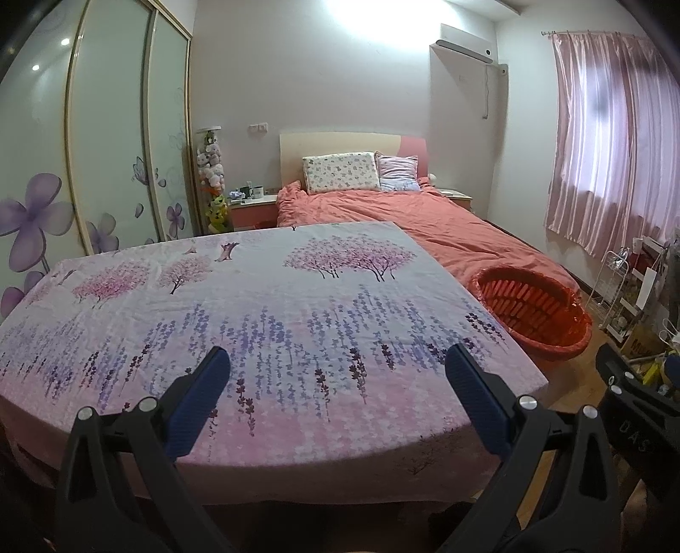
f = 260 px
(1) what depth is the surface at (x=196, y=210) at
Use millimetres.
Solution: 2180 millimetres
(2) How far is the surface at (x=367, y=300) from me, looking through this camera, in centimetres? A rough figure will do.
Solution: 38 centimetres
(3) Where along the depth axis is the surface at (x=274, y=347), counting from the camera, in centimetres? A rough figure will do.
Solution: 30 centimetres
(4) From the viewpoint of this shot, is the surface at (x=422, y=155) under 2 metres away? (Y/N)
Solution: N
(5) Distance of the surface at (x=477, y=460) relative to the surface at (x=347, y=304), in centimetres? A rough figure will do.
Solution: 28 centimetres
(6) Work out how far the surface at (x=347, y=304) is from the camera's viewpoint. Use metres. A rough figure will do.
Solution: 0.37 metres
